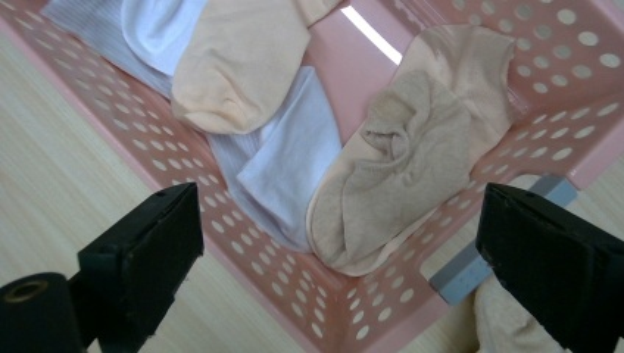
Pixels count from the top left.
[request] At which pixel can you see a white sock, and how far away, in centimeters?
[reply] column 287, row 158, 20.6 cm
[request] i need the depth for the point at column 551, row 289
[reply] 6.9 cm
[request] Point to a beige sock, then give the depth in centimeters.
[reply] column 398, row 169, 20.6 cm
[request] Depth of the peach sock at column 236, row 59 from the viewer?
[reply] 20.8 cm
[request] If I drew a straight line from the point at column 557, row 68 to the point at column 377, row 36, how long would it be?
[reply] 11.0 cm
